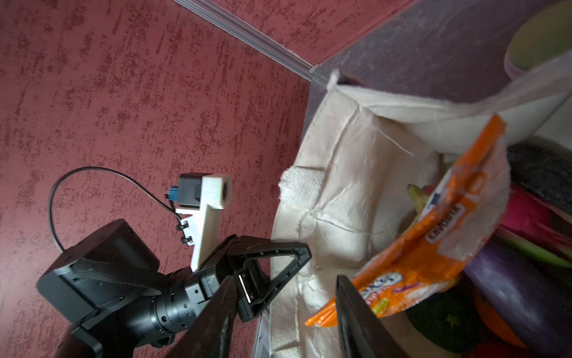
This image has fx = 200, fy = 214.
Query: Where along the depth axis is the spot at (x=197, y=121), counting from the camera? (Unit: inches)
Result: around 22.0 in
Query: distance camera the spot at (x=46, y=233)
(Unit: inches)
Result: around 16.2 in
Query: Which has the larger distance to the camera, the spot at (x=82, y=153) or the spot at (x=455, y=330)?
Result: the spot at (x=82, y=153)
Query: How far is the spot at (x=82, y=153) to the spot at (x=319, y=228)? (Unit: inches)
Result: around 21.1 in
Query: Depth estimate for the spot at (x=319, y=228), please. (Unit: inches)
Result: around 8.4 in
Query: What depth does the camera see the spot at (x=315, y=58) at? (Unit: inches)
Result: around 26.6 in
